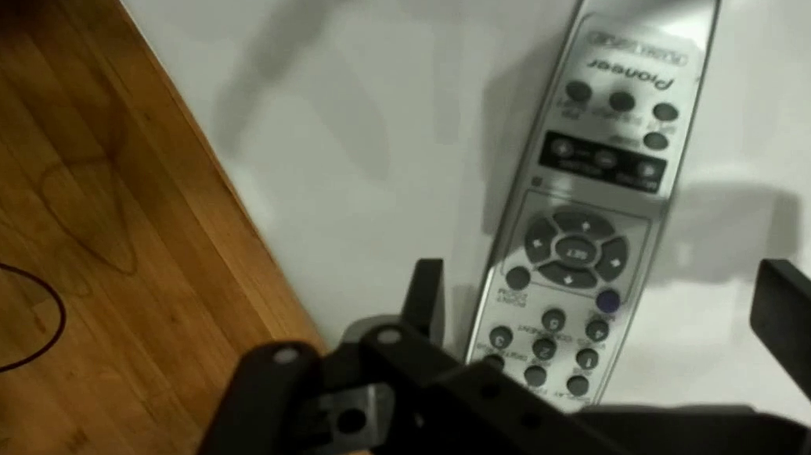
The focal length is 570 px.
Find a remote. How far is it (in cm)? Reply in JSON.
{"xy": [592, 172], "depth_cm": 18.1}
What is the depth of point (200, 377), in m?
0.849
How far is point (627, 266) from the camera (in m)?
0.187
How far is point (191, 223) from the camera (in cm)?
77.8
